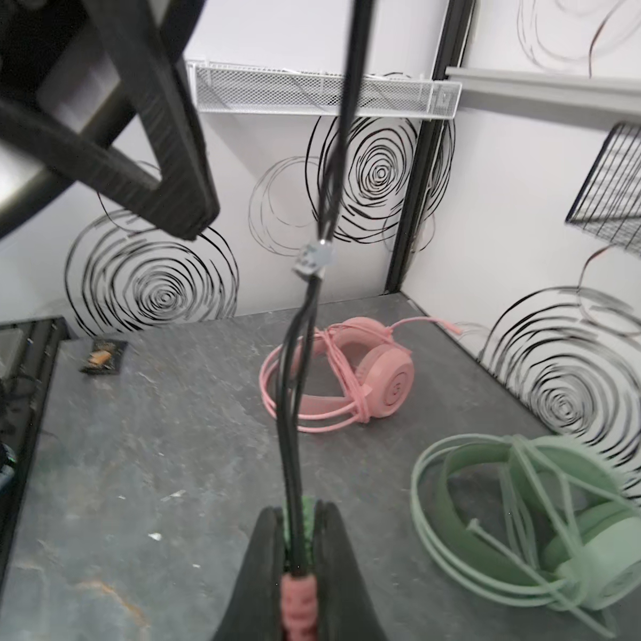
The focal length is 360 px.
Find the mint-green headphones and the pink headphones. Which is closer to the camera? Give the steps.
Mint-green headphones: at (601, 555), depth: about 32.6 cm
Pink headphones: at (359, 339), depth: about 55.6 cm
Comparison: 32.6 < 55.6
Closer: mint-green headphones
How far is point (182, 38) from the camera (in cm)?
9.9
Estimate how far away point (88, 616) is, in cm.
32.8
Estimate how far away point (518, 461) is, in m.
0.43
